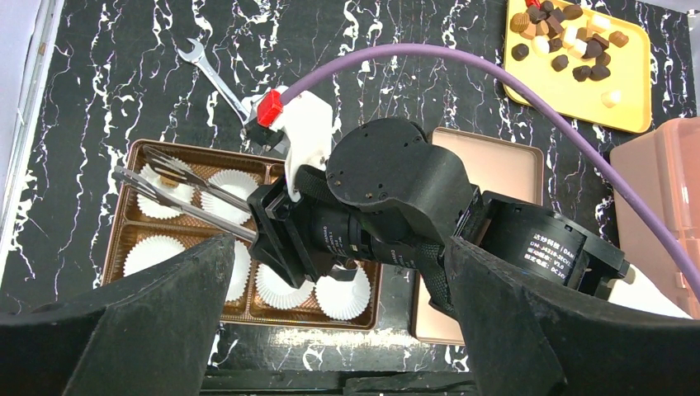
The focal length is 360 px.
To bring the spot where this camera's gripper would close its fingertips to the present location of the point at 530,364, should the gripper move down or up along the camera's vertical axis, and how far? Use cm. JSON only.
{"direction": "down", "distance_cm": 2.0}

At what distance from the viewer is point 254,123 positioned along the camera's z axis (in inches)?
9.40

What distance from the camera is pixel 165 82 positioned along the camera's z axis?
19.12 inches

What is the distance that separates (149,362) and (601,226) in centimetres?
71.6

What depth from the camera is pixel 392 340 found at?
0.50m

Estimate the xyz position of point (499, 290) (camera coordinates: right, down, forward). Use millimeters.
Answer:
(43, 25, 99)

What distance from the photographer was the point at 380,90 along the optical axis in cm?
55.5

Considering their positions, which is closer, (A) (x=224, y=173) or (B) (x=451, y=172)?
(B) (x=451, y=172)

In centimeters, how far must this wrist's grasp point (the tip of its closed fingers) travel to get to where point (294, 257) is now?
16.1

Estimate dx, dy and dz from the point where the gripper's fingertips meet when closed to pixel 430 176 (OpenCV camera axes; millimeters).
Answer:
(44, -30, 22)

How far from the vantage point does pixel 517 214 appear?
0.695ft

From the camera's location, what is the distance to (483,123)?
23.10 inches

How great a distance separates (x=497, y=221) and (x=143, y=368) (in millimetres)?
199

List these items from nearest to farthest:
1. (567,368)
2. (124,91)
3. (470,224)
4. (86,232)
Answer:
(567,368), (470,224), (86,232), (124,91)

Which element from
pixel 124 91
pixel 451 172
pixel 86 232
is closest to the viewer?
pixel 451 172

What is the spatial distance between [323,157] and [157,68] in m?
0.35

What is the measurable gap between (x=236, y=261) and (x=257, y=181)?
0.11 metres

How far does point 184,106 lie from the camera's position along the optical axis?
487 mm

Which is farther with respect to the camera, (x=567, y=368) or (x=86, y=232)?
(x=86, y=232)

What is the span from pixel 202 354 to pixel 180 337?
0.064 feet

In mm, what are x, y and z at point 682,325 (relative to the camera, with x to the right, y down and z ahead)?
(47, 17, 49)

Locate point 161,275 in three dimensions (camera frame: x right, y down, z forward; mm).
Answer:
(-50, 20, 97)

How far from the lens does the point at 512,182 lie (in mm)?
582

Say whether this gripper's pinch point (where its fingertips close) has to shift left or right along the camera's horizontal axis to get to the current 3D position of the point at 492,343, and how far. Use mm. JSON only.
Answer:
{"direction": "right", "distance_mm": 46}

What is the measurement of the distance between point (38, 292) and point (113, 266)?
0.371 ft

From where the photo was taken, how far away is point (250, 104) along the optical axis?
507 mm
